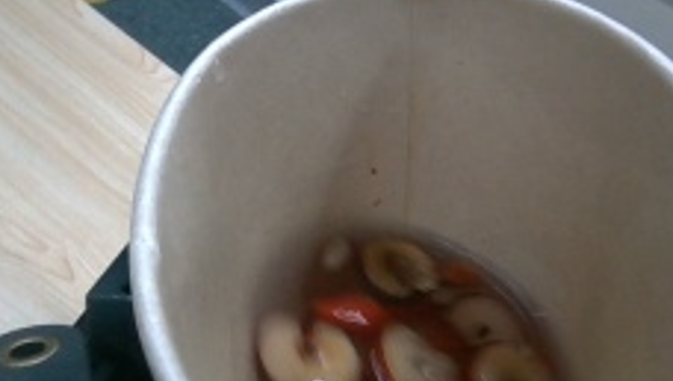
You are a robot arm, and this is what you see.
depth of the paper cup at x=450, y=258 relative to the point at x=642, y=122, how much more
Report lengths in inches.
2.1
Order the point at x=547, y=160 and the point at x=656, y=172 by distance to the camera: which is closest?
point at x=656, y=172
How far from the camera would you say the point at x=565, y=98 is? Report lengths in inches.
3.9
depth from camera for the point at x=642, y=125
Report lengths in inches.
3.5
